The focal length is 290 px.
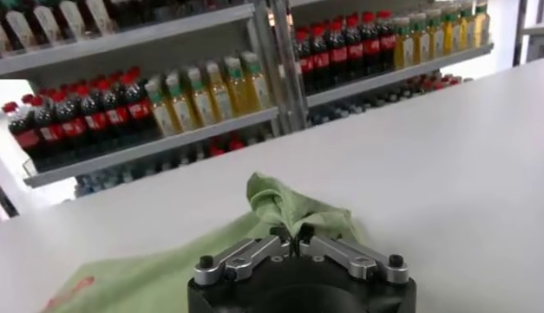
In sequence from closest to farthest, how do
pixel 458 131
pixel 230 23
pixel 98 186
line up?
pixel 458 131
pixel 98 186
pixel 230 23

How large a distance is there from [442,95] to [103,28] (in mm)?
977

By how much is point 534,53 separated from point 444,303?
4.339 feet

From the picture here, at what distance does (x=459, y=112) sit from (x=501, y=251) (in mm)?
330

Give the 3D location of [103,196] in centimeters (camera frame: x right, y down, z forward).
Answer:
(-29.0, 6.9, 49.0)

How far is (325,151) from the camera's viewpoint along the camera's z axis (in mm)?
461

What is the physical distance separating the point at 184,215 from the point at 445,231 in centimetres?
30.1

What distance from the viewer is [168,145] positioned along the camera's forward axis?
39.95 inches

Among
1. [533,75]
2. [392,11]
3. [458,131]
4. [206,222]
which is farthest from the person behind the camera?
[392,11]

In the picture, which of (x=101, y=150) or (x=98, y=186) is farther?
(x=98, y=186)

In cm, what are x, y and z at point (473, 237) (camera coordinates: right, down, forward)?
(17.4, 7.0, 24.2)

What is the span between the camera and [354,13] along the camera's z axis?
4.171ft

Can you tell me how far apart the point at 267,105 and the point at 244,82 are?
117 millimetres

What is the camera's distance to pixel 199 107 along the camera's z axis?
3.353ft

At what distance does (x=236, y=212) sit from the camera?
1.169ft

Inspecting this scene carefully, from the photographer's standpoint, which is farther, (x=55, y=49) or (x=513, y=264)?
(x=55, y=49)

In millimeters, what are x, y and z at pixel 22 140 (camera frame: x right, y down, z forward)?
(-802, -50, 920)

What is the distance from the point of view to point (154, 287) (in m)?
0.265

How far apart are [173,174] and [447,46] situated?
123.2 cm

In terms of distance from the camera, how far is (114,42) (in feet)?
2.961

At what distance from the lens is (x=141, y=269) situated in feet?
0.903

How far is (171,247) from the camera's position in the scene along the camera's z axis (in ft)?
1.056

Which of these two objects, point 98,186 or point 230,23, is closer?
point 98,186
